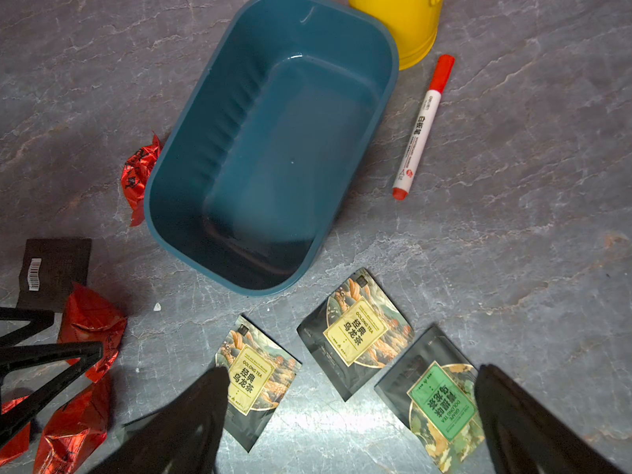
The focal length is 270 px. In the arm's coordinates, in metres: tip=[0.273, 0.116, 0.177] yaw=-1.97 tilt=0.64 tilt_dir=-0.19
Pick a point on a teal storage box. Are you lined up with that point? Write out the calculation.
Teal storage box: at (286, 164)
Where the gripper would land if it went straight down: (376, 318)
Offset right in the image ≈ -0.094 m
Offset up in the image ≈ 0.147 m
Image right, in the arm's axes = (cos(yaw), sin(yaw)) = (cos(-1.97), sin(-1.97)) = (-0.389, -0.921)
Image up, in the arm's axes = (-sin(yaw), cos(yaw)) = (0.921, -0.389)
Move = offset right × image right + offset up × image up = -0.094 × (-0.389, -0.921) + 0.147 × (0.921, -0.389) = (0.172, 0.029) m
New position = tip + move = (0.273, 0.116) + (0.172, 0.029) = (0.445, 0.145) m
Distance to move = √(0.172² + 0.029²) = 0.174 m
Lined up (within 0.02 m)? 0.174 ≥ 0.02, so no
